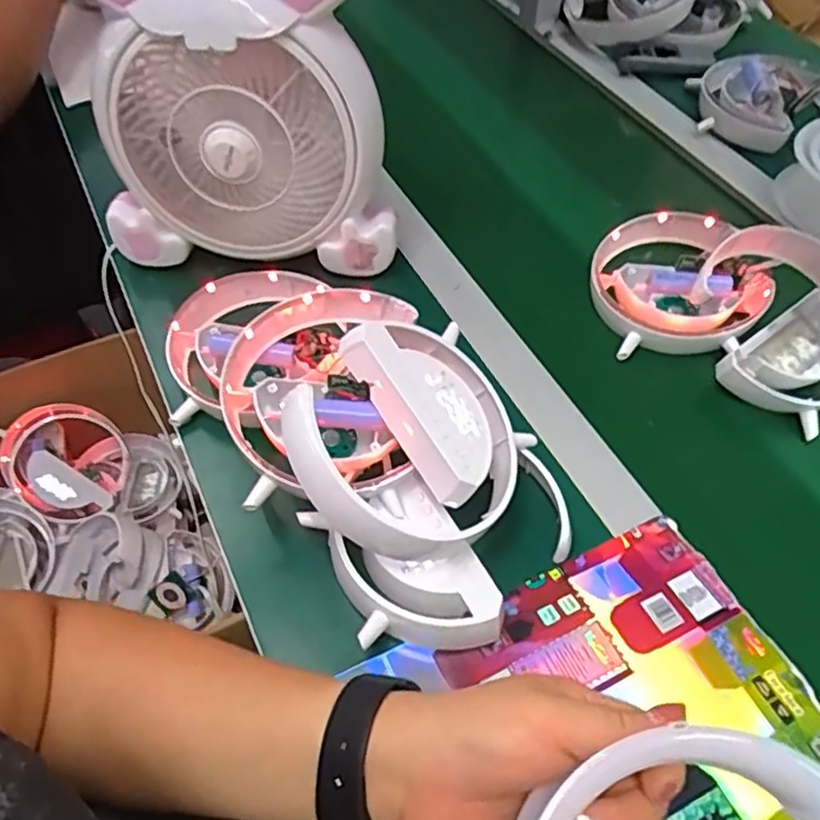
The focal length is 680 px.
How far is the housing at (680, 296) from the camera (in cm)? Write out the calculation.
Opposite edges: (590, 284), (776, 284)
True size ≈ 16.1 cm
Apparent size = 776 − 590 = 186 px
Depth = focal length × true size ÷ apparent size = 680 × 16.1 ÷ 186 = 58.9 cm
